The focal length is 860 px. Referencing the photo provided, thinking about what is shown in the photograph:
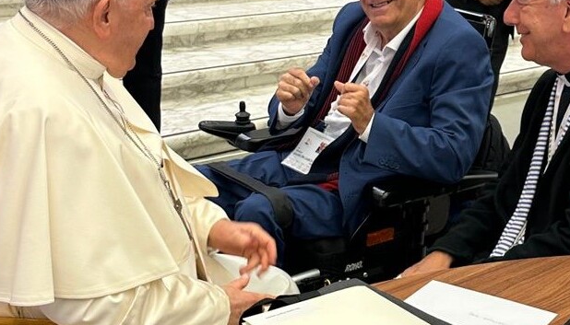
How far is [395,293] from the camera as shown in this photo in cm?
165

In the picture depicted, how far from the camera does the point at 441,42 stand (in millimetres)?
2773

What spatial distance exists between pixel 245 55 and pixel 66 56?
341cm

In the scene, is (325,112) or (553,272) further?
(325,112)

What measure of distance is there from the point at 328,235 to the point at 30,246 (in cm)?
123

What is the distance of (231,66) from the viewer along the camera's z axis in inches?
196

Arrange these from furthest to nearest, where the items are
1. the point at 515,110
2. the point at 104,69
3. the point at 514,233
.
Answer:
the point at 515,110, the point at 514,233, the point at 104,69

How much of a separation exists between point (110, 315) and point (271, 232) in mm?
1020

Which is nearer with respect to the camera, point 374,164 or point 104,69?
point 104,69

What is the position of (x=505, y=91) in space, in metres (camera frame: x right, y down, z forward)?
(1.57, -0.50, 6.06)

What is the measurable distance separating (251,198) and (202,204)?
0.42m

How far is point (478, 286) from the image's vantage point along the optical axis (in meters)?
1.69

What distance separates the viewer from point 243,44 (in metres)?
5.49

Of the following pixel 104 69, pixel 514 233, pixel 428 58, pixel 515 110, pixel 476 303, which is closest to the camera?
pixel 476 303

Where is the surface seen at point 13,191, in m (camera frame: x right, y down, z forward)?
(-0.52, 0.05, 1.67)

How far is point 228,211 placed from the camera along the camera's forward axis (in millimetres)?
2899

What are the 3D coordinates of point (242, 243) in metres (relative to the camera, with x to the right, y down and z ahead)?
(-0.11, 0.20, 2.15)

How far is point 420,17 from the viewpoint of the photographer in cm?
287

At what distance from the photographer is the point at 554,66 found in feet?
7.33

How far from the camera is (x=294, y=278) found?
251cm

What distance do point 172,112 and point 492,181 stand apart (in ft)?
7.64

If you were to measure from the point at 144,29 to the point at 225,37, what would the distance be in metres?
3.59

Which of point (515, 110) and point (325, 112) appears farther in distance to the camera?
point (515, 110)
